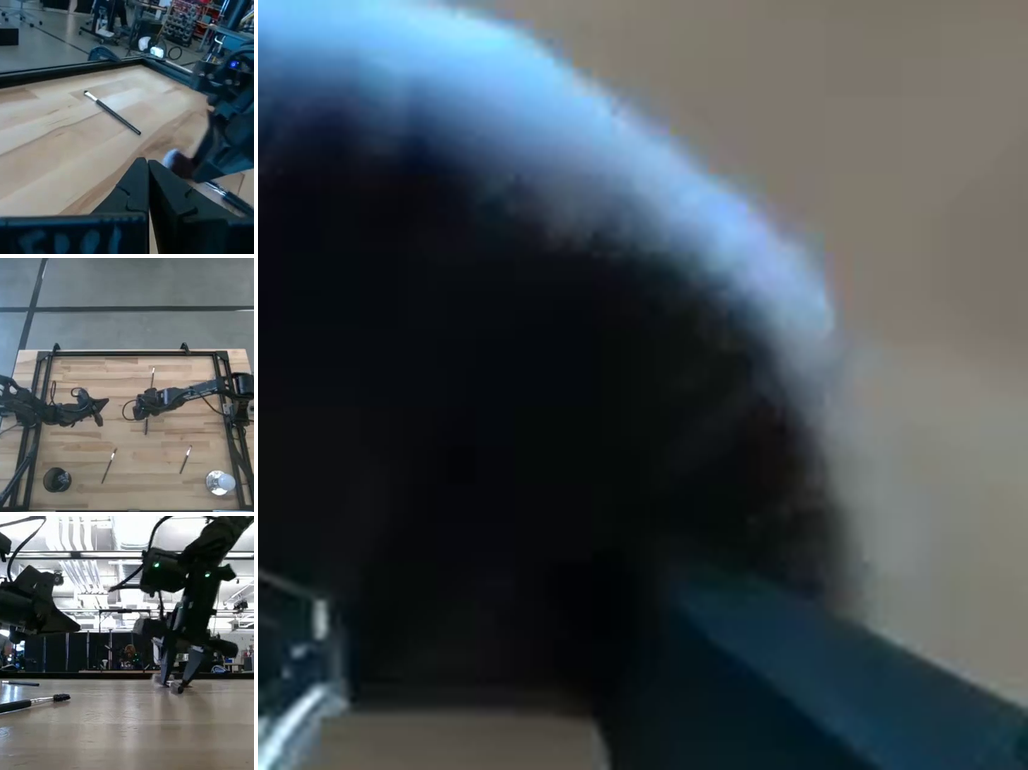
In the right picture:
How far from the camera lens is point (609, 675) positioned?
0.108 metres

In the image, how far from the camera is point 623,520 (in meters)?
0.112

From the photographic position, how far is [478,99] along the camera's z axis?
10.9cm

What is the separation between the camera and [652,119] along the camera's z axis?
11.3 cm

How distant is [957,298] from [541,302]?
1.13 inches

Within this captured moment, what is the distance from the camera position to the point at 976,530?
119 millimetres

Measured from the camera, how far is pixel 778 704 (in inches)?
3.35

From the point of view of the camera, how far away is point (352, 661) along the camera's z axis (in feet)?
0.360

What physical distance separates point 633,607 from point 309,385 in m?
0.026

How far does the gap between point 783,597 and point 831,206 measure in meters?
0.030

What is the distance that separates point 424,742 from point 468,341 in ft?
0.102

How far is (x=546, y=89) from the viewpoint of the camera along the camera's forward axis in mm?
111

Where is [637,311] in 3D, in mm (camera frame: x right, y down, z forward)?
(-1, -5, 110)

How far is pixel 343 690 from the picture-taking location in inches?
4.36

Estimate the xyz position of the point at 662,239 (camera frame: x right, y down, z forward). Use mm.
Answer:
(1, -10, 111)

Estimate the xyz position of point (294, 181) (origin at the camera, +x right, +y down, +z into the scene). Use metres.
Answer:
(-0.023, -0.014, 0.104)
